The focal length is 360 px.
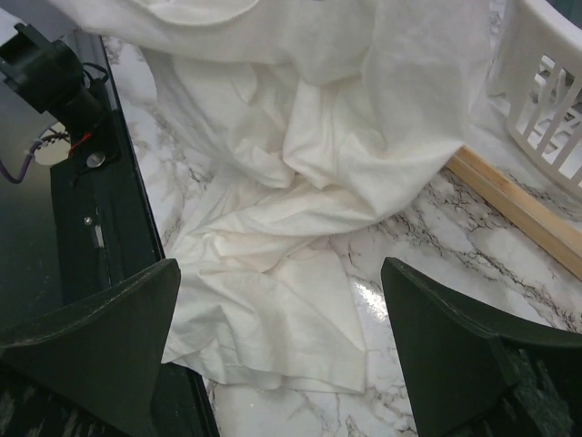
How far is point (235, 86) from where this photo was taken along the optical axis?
0.968 ft

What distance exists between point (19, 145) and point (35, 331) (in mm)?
661

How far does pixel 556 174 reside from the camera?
35.2 centimetres

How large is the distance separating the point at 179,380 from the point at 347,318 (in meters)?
0.182

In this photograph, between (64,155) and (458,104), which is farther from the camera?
(64,155)

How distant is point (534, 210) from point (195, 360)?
0.346m

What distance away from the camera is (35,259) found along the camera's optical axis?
0.467 metres

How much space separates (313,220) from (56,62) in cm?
40.5

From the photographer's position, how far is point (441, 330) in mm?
90

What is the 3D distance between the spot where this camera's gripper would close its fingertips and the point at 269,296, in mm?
211

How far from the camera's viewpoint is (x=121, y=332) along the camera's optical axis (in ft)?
0.328

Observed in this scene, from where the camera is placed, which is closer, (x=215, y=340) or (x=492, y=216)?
(x=215, y=340)

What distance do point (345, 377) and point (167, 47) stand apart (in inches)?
12.30

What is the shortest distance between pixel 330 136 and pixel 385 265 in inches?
6.60

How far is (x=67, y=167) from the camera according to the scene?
1.746 ft

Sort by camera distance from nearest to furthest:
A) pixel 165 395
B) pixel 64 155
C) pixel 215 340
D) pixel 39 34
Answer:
pixel 215 340, pixel 165 395, pixel 39 34, pixel 64 155

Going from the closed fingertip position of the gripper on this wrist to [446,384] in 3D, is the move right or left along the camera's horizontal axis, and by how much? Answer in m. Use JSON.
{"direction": "right", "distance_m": 0.044}

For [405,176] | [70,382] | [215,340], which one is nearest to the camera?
[70,382]

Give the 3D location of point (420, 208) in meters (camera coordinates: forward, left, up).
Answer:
(0.388, -0.138, 0.014)

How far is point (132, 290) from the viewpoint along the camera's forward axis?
108mm

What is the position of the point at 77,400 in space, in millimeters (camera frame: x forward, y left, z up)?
(80, 49, -41)

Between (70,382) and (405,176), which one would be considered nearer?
(70,382)

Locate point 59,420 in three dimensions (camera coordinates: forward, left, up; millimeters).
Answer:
(74, 49, -42)

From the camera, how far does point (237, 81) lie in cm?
29.3

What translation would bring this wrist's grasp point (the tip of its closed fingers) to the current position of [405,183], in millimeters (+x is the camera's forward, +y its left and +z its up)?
(108, -86, 46)

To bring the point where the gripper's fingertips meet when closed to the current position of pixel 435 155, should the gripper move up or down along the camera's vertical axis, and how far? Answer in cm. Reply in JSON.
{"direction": "up", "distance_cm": 6.4}

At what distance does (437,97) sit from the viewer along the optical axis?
0.226 m
